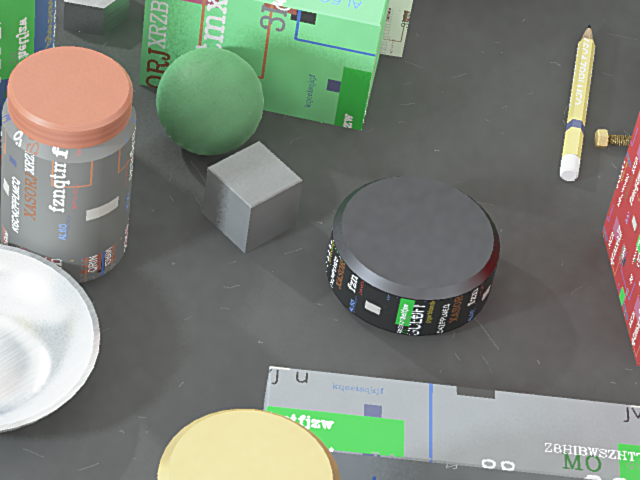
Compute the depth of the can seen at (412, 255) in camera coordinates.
1.031 m
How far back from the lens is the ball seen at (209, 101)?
1.071 m
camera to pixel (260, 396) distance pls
1.003 m
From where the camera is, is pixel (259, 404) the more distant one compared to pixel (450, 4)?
nope
